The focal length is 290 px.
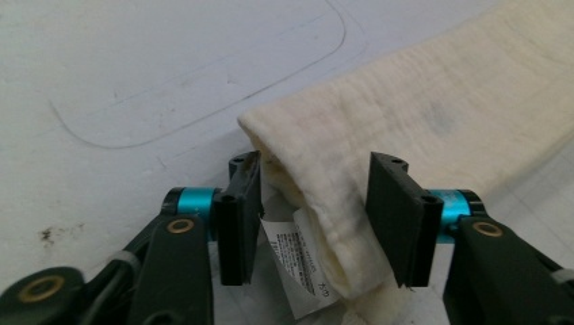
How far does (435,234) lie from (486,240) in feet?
0.033

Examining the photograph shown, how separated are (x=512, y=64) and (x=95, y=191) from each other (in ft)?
0.636

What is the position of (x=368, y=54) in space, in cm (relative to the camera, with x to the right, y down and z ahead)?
(4.3, -5.6, 15.3)

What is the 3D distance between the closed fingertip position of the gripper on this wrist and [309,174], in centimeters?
2.5

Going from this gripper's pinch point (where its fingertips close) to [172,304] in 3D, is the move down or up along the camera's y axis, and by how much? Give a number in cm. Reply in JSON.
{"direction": "down", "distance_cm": 1.8}

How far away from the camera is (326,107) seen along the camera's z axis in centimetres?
10.4

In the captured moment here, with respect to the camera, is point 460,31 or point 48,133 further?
point 460,31

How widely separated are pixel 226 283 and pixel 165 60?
108mm

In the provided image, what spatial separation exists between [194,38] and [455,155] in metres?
0.129

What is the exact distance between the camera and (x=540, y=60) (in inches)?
5.74

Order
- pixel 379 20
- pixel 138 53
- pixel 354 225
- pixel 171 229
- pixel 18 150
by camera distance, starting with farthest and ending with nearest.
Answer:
pixel 379 20
pixel 138 53
pixel 18 150
pixel 354 225
pixel 171 229

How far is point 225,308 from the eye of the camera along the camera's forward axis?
0.094m

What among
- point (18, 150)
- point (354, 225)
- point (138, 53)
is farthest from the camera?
point (138, 53)

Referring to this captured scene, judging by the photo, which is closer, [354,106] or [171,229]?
[171,229]

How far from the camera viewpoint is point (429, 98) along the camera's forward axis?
128mm

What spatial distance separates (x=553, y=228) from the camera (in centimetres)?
12.1

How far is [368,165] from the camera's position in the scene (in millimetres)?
97

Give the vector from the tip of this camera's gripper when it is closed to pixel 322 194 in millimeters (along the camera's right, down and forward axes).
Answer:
(0, 3, -26)

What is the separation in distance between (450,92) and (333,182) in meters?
0.082

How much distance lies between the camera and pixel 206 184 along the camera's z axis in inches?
4.38

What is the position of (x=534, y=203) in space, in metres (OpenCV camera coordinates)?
(0.107, 0.018, 0.125)

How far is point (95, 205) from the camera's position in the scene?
10.3 centimetres

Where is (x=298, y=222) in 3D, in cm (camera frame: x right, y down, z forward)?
(0.4, 1.8, 8.5)

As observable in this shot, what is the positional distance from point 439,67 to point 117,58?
148 millimetres

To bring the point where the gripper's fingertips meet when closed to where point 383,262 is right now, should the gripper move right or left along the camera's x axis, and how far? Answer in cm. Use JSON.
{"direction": "right", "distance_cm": 1.8}

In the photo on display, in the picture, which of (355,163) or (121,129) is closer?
(355,163)

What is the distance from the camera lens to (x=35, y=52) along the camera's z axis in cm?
12.8
